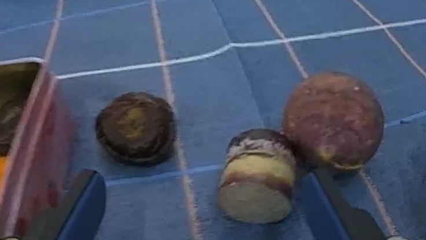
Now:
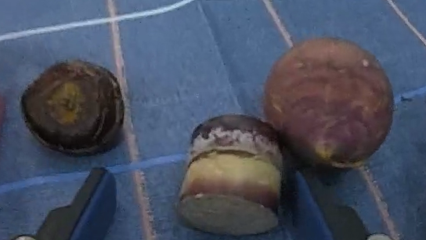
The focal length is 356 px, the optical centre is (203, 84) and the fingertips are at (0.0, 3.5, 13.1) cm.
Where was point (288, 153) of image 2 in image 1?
[300, 157]
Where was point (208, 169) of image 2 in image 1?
[239, 166]
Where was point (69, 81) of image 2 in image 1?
[135, 107]
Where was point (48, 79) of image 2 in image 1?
[117, 105]
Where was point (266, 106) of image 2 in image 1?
[284, 124]
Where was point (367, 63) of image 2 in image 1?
[358, 88]
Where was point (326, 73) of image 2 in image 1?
[326, 96]
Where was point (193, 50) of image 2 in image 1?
[230, 87]
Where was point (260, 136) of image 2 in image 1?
[278, 143]
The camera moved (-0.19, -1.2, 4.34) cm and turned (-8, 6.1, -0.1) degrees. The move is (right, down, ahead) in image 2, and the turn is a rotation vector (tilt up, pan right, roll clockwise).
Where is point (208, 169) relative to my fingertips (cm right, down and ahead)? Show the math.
Same point in image 1: (239, 166)
Lens distortion: small
Corrected for the turn = (239, 166) rotated by (8, -6.1, 0.1) degrees = (200, 115)
Parallax in y = 115 - 169 = -54 px
Pixels from centre = 115 - 84 = 31 px
Depth = (focal length * move down - pixels from centre * move ahead) / parallax = (356 * (-1.2) - 31 * 4.34) / (-54) = (-427.2 - 134.54) / (-54) = -561.74 / (-54) = 10.4 cm
Right of the camera = (x - centre x) * depth / focal length = (208 - 203) * 10.4 / 356 = 0.1 cm
Down from the camera = (y - centre y) * depth / focal length = (169 - 84) * 10.4 / 356 = 2.5 cm
Offset = (right, down, depth) - fingertips = (0.1, 2.5, 10.4) - (0.0, 3.5, 13.1) = (0.1, -1.0, -2.7) cm
Between the fingers? maybe
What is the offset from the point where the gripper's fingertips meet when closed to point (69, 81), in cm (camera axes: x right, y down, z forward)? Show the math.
Same point in image 1: (135, 107)
Lens distortion: too large to triangulate
Estimated depth ≈ 12.9 cm
Right of the camera ≈ -5.1 cm
Down from the camera ≈ -0.1 cm
Offset = (right, down, depth) - fingertips = (-5.1, -0.1, 12.9) - (0.0, 3.5, 13.1) = (-5.1, -3.6, -0.2) cm
Between the fingers? no
